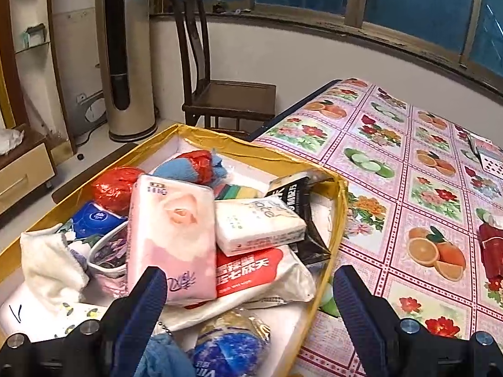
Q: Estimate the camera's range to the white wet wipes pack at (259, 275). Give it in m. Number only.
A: 0.183
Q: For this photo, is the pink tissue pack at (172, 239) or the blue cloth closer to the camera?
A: blue cloth
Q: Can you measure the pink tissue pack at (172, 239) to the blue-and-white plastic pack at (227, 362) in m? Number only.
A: 0.081
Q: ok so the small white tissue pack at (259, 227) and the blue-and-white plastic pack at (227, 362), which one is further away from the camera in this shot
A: small white tissue pack
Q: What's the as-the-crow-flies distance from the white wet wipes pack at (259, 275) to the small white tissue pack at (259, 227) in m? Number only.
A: 0.032
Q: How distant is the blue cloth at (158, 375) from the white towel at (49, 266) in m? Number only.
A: 0.112
